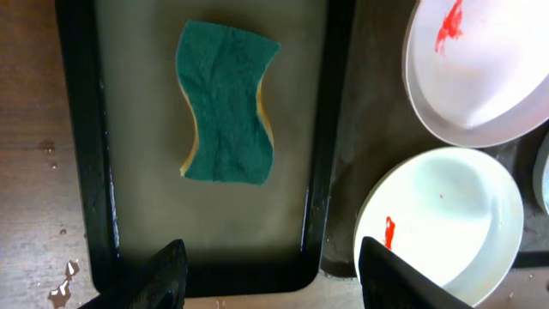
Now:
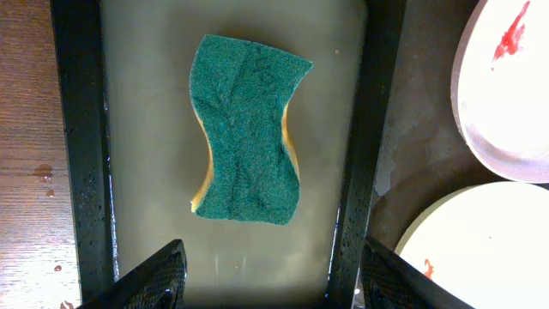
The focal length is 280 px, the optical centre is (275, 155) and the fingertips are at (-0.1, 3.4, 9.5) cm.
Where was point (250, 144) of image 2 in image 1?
[230, 116]
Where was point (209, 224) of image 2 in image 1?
[197, 188]
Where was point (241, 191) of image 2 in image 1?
[223, 157]
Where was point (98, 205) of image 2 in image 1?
[98, 174]
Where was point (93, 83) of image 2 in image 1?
[90, 65]
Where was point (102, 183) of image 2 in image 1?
[101, 154]
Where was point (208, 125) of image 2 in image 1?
[193, 100]
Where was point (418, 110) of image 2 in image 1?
[376, 88]
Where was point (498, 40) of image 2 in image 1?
[440, 24]
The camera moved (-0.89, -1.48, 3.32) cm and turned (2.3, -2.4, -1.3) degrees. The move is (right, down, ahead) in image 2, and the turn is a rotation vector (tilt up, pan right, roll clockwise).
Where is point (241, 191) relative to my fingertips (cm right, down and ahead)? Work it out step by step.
Match in image 1: (223, 157)
Lens distortion: small
Without the rotation = (223, 157) rotated by (-2.3, 2.4, 1.3) degrees = (235, 167)
Parallax in y = 167 - 191 = -24 px
Pixels from centre = 167 - 155 = 12 px
Depth = (focal length × move down - pixels from centre × move ahead) / parallax = (280 × (-1.48) - 12 × 3.32) / (-24) = (-414.4 - 39.84) / (-24) = -454.24 / (-24) = 18.9 cm
Right of the camera = (x - centre x) × depth / focal length = (241 - 275) × 18.9 / 280 = -2.3 cm
Down from the camera = (y - centre y) × depth / focal length = (191 - 155) × 18.9 / 280 = 2.4 cm
From the fingertips = (right, down, depth) - fingertips = (-2.3, 2.4, 18.9) - (-0.1, 3.4, 9.5) = (-2.2, -1.0, 9.4) cm
Would the fingertips close on that exact spot? no
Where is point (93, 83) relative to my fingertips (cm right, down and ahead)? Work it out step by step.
Match in image 1: (90, 65)
Lens distortion: small
Without the rotation = (90, 65) rotated by (-2.3, 2.4, 1.3) degrees = (110, 76)
Parallax in x = 110 - 93 = 17 px
Pixels from centre = 110 - 275 = -165 px
Depth = (focal length × move right - pixels from centre × move ahead) / parallax = (280 × (-0.89) - (-165) × 3.32) / 17 = (-249.2 - (-547.8)) / 17 = 298.6 / 17 = 17.6 cm
Right of the camera ≈ -11.6 cm
Down from the camera ≈ -4.6 cm
From the fingertips = (right, down, depth) - fingertips = (-11.6, -4.6, 17.6) - (-0.1, 3.4, 9.5) = (-11.5, -8.0, 8.1) cm
Would the fingertips close on that exact spot? no
